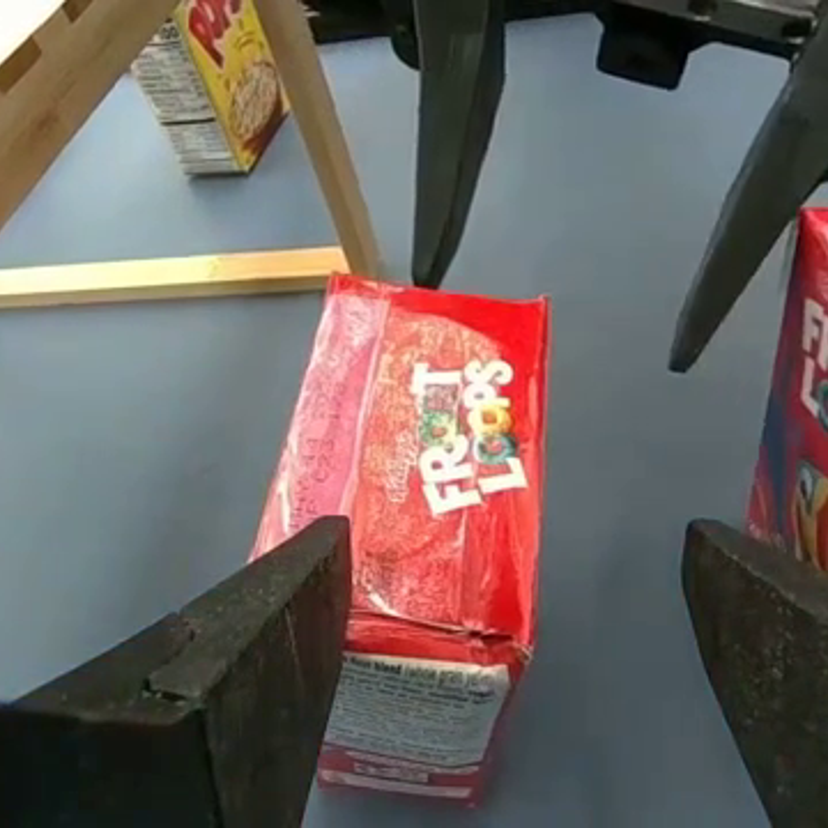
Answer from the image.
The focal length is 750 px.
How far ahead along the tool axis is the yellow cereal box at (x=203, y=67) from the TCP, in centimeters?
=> 28.6 cm.
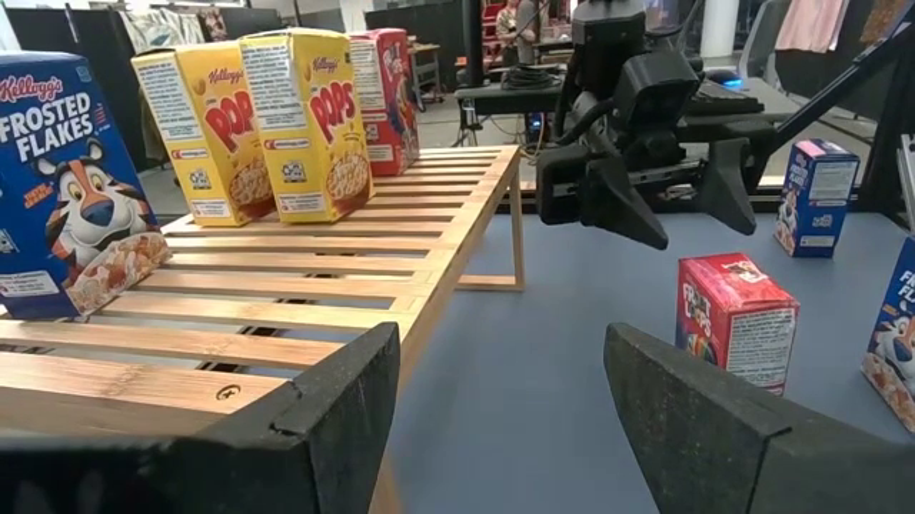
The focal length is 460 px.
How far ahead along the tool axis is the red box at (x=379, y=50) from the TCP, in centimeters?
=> 31.7 cm.
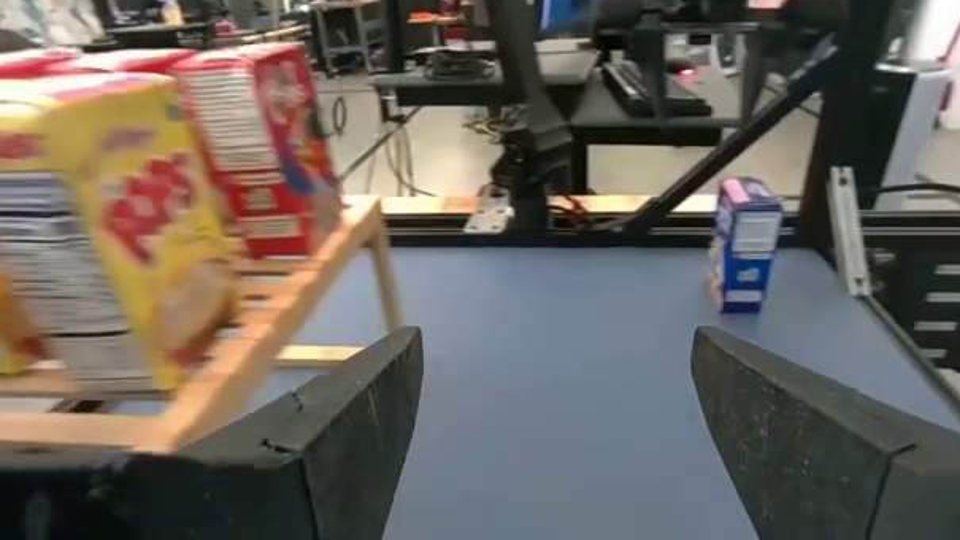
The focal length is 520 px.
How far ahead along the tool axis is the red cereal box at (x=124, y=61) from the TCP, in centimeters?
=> 21.5 cm.
